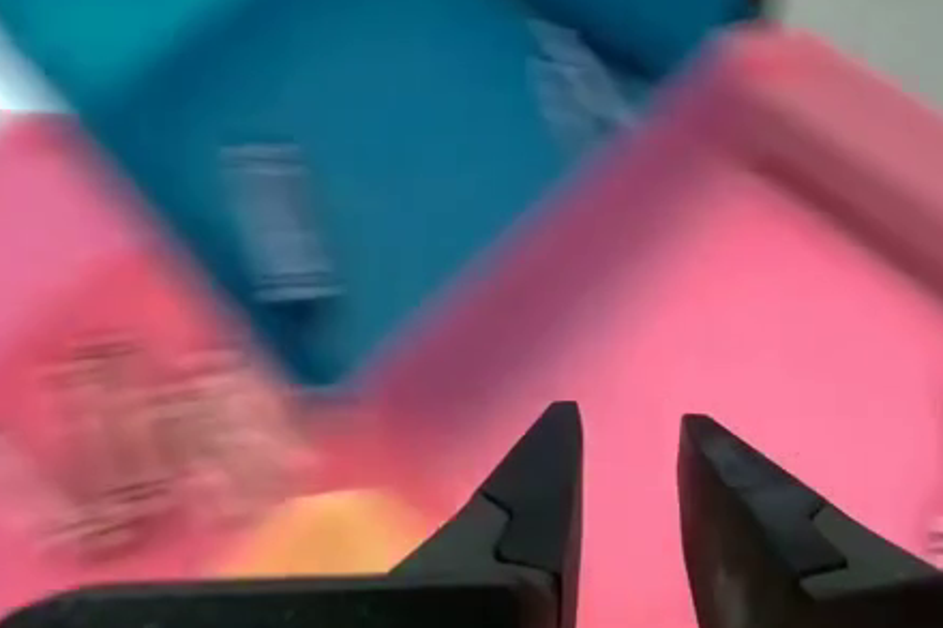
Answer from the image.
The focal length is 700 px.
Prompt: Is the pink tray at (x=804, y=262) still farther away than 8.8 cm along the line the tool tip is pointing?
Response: Yes.

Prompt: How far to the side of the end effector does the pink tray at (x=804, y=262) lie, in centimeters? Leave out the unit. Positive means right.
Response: +8.0

